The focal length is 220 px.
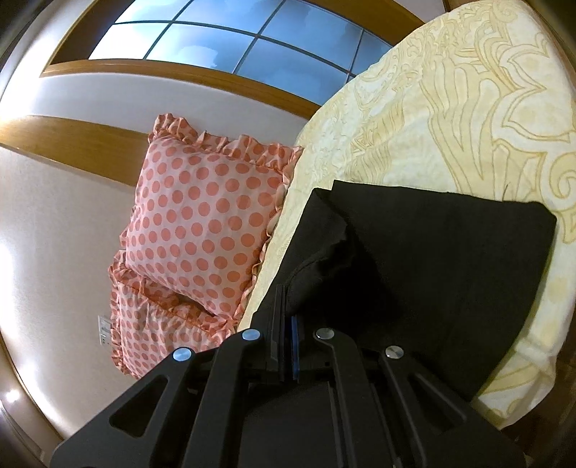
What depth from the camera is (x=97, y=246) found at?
1.785 feet

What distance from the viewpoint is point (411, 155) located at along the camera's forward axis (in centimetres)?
11.0

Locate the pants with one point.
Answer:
[432,259]

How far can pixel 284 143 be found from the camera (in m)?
0.601

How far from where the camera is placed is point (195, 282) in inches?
18.10

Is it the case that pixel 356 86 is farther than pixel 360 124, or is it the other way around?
pixel 356 86

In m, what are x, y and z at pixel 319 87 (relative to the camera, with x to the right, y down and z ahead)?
(0.150, -0.683, 0.862)

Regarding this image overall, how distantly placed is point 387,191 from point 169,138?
530 millimetres

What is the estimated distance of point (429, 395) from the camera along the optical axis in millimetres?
46

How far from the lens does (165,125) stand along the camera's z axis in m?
0.489

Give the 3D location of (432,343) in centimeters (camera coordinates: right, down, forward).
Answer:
(6.0, 4.5, 6.9)

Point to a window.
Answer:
(245,40)

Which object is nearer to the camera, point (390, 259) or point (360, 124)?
point (390, 259)

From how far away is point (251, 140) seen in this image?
470 mm

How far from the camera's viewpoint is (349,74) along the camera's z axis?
0.870 meters

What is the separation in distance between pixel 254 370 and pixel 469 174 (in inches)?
4.50

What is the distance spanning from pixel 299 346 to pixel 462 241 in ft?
0.245

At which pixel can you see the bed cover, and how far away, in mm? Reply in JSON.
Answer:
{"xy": [450, 119], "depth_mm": 81}

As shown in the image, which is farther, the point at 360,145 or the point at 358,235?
the point at 360,145

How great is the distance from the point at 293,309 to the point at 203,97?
2.187ft
